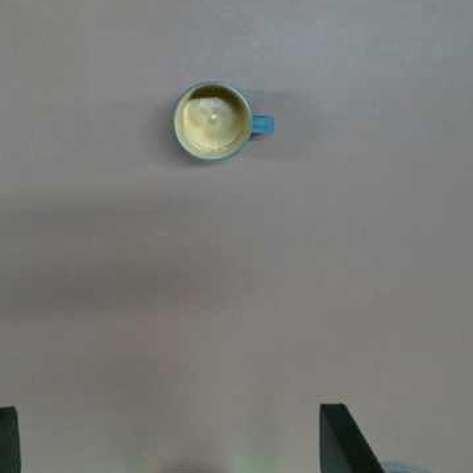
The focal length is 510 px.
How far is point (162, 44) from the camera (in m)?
0.600
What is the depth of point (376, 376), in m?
0.691
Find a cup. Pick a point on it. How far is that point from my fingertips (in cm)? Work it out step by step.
Where the fingertips would meet: pixel (169, 413), depth ≈ 16.4 cm
Cup: pixel (216, 123), depth ≈ 61.2 cm
Forward = object depth − fingertip depth = 61.2 − 16.4 = 44.8 cm
Right of the fingertips ≈ 2.7 cm
Down from the fingertips ≈ -18.5 cm
Straight-line distance = √(forward² + right² + down²) = √(44.8² + 2.7² + (-18.5)²) = 48.5 cm
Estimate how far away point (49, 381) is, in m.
0.705
